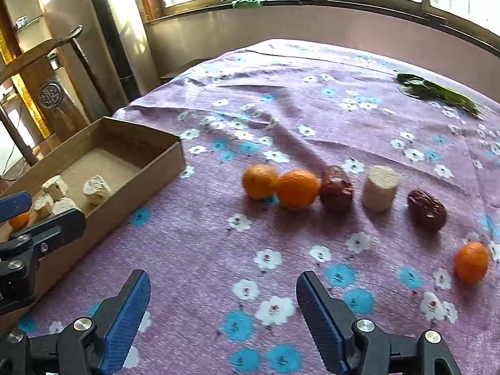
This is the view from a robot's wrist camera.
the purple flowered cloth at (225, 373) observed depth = 14 centimeters
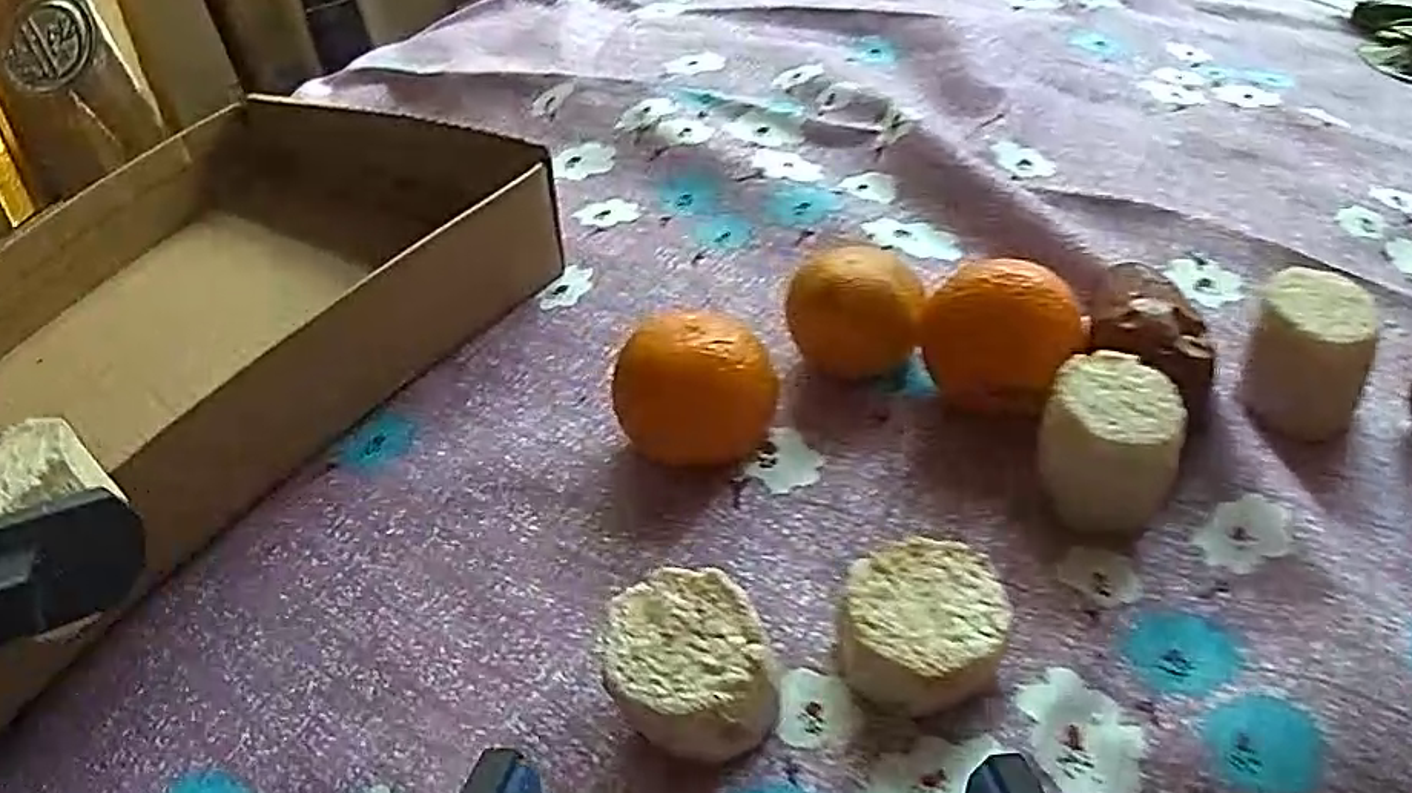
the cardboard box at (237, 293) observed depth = 28 centimeters
